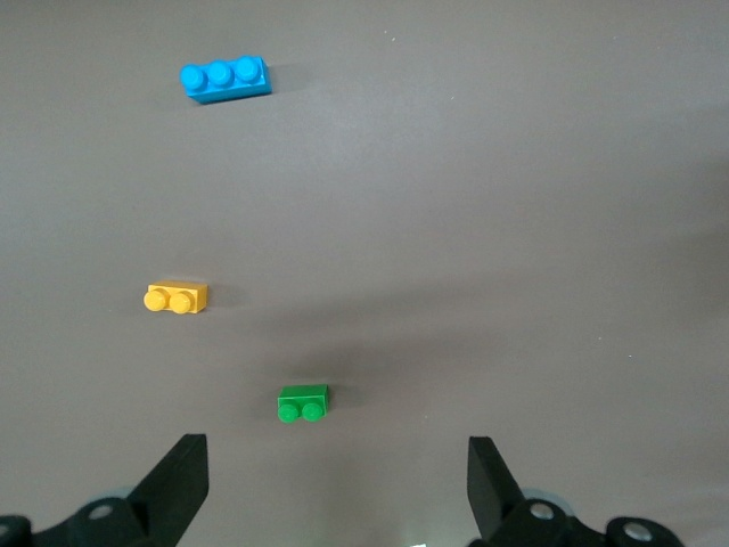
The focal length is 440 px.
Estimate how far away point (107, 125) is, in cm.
55.6
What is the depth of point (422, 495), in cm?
65.4
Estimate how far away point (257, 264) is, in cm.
59.0
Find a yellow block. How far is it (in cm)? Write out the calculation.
Position in the image: (180, 296)
Opposite edges: (145, 294), (206, 300)
Size in the image = √((206 - 145)² + (300 - 294)²) = 61 px
True size ≈ 7.3 cm
Distance = focal length × true size / size in the image = 440 × 7.3 / 61 = 52.7 cm
